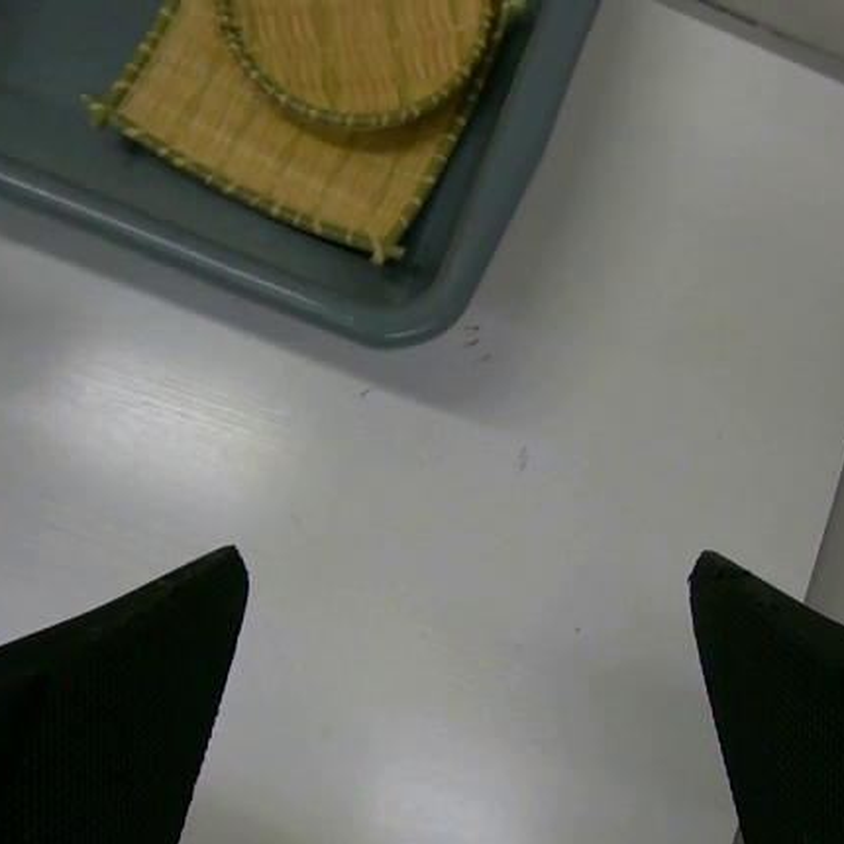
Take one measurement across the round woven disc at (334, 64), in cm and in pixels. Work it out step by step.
True size ≈ 15.1 cm
Opposite edges: (240, 64), (477, 64)
Apparent size = 477 - 240 = 237 px
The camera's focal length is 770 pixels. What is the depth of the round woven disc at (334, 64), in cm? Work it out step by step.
Depth = focal length × true size / apparent size = 770 × 15.1 / 237 = 49.1 cm
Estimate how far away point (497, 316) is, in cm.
54.5
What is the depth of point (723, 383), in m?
0.57
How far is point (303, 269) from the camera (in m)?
0.52
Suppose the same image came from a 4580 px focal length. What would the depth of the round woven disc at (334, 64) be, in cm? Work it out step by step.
Depth = focal length × true size / apparent size = 4580 × 15.1 / 237 = 291.8 cm
